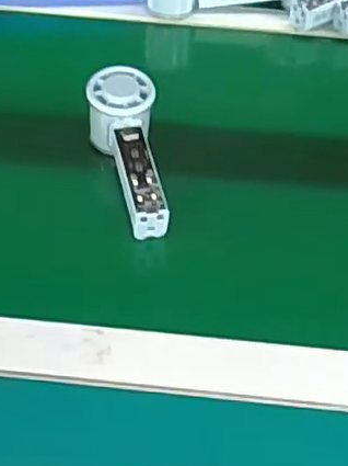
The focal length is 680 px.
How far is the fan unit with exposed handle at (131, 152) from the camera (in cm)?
57.2
